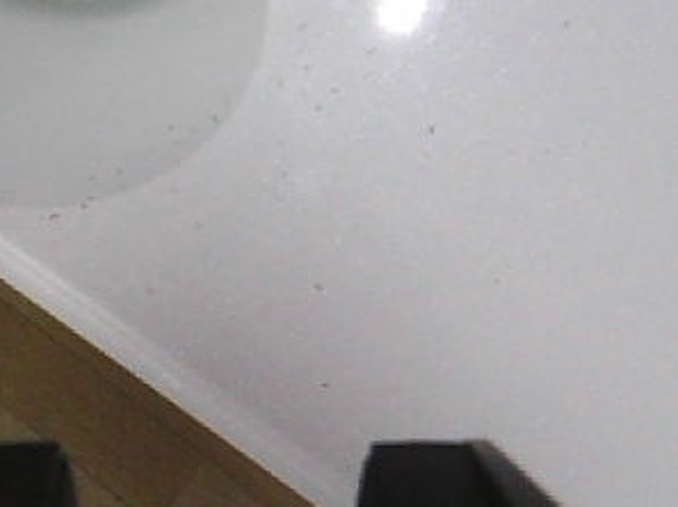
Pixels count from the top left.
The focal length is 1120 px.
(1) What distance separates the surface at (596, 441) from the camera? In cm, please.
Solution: 31.4 cm.
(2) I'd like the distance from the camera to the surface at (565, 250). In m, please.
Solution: 0.333 m.
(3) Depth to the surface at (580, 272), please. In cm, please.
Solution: 33.1 cm.
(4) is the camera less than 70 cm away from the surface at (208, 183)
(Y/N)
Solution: Y.
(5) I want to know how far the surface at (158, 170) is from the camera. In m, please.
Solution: 0.334 m.
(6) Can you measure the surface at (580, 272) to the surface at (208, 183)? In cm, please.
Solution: 10.9 cm.
